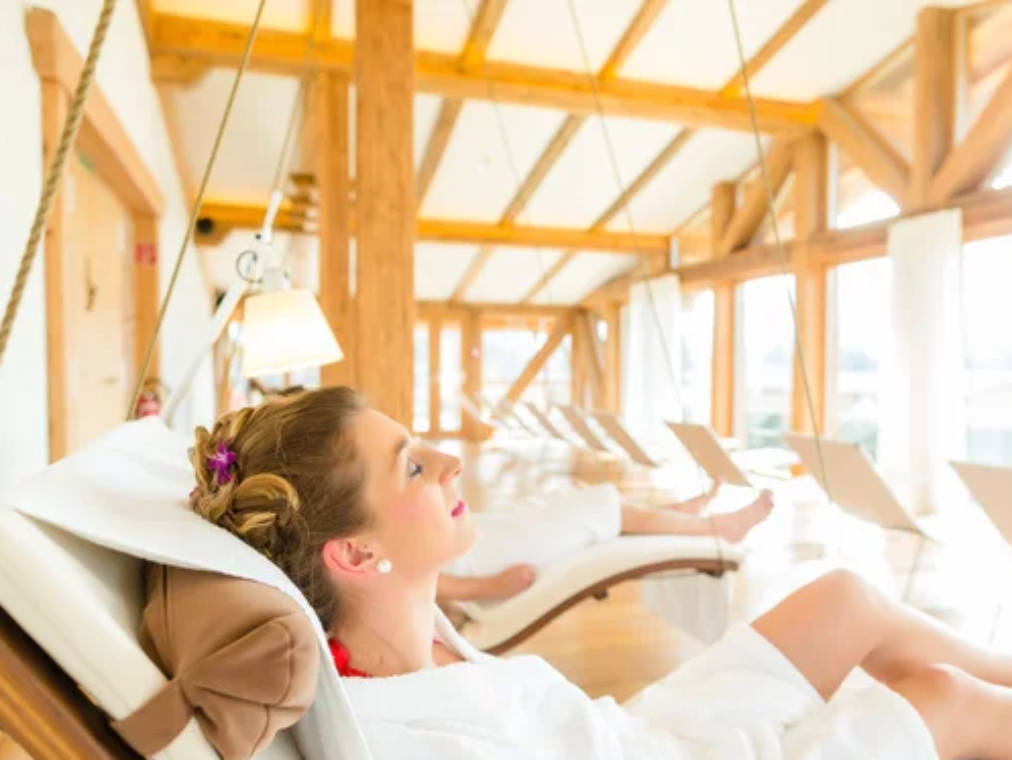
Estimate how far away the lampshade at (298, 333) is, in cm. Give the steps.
Edge pixels: (241, 348), (341, 348)
Physical size: about 25.9 cm
Size in pixels = 341 - 241 = 100 px
Focal length: about 850 px
Distance from the camera = focal length * physical size / size in pixels = 850 * 25.9 / 100 = 220.2 cm
